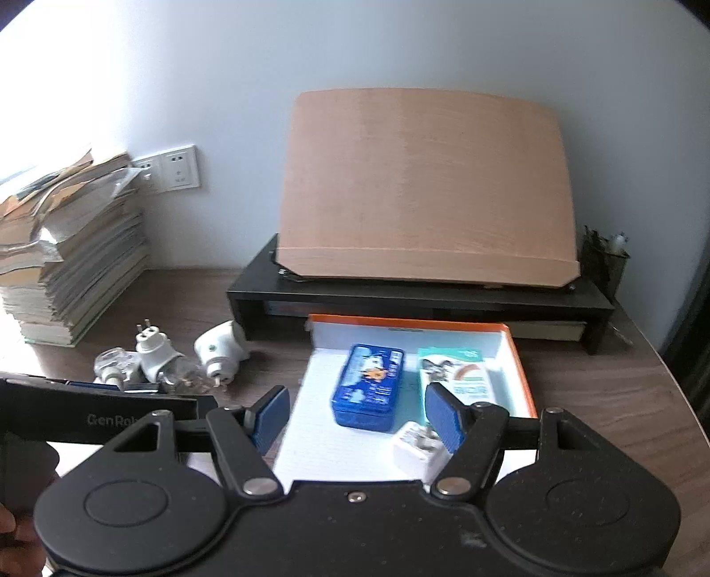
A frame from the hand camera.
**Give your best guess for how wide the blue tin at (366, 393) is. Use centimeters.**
about 5.8 cm

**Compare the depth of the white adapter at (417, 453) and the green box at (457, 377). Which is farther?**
the green box

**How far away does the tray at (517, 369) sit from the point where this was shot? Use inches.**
about 11.7 in

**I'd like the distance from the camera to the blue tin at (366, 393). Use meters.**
about 0.299 m

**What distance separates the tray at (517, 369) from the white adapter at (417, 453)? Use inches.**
about 5.4 in

